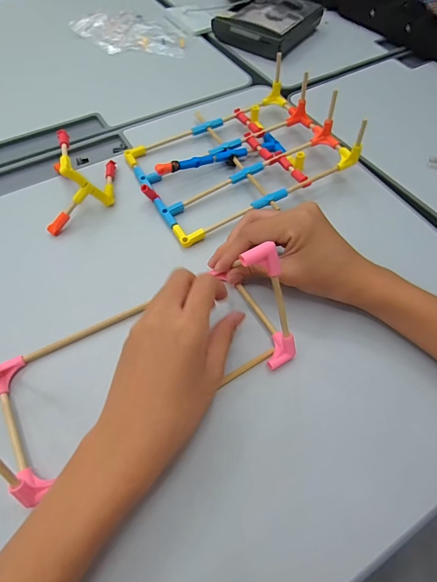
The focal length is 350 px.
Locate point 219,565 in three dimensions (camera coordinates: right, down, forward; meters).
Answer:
(0.001, 0.180, 0.228)

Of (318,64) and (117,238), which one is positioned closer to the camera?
(117,238)

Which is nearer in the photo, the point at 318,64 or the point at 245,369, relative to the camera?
the point at 245,369

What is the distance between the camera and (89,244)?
14.03 inches

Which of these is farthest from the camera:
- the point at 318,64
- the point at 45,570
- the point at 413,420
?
the point at 318,64

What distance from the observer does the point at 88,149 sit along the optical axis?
42.7 cm

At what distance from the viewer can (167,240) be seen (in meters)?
0.358

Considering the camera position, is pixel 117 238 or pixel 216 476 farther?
pixel 117 238

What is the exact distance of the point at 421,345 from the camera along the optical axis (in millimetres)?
281

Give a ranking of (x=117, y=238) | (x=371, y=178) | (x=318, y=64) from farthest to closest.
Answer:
(x=318, y=64) → (x=371, y=178) → (x=117, y=238)

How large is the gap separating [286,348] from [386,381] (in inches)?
3.28

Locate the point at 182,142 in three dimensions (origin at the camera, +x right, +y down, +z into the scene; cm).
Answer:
(-4.4, -18.3, 42.9)

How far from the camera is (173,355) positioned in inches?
8.23

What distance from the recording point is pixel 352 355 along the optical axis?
0.286m

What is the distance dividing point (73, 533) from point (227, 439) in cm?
11.5

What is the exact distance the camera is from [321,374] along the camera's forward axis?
11.12 inches

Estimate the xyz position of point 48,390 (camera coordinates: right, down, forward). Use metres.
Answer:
(-0.135, 0.079, 0.275)

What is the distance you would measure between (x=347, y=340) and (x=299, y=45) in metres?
0.506

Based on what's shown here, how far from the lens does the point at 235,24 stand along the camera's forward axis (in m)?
0.541

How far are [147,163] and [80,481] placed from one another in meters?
0.334

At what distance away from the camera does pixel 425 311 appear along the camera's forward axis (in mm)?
268

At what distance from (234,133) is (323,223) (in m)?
0.238

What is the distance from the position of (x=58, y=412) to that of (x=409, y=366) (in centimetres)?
28.0
